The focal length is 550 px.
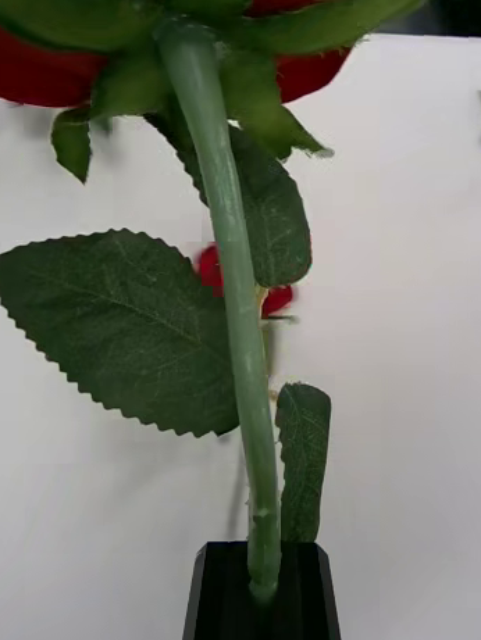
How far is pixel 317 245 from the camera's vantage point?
503mm

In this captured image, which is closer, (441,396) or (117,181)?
(117,181)

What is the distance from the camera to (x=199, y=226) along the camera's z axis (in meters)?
0.45

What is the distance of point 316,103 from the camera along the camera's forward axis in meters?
0.54

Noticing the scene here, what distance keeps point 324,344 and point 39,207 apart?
25.8cm

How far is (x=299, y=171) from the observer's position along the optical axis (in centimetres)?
51.0

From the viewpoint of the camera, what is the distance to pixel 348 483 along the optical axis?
1.531 ft

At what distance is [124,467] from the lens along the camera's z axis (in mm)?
386

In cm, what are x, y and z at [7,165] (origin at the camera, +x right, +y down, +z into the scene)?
(-16.5, -11.0, 38.8)

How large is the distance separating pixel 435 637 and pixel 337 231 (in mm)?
372

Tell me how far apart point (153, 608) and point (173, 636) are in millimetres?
24

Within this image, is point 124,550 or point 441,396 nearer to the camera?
point 124,550

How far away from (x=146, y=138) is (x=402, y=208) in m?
0.28

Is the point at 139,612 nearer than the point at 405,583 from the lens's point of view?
Yes

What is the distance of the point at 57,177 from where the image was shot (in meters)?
0.40

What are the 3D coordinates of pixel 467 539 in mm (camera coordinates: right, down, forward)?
(215, 207, 516)

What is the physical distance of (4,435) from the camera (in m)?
0.36

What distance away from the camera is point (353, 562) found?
1.491 feet

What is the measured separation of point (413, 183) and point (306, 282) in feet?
0.65

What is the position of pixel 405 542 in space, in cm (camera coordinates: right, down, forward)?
(14.5, 19.5, 48.2)

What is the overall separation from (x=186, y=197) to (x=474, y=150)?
40.4 cm

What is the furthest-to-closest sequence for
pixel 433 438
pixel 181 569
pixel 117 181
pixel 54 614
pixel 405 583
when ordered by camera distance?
pixel 433 438 → pixel 405 583 → pixel 117 181 → pixel 181 569 → pixel 54 614

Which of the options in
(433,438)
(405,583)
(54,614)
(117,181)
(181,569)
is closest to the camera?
(54,614)
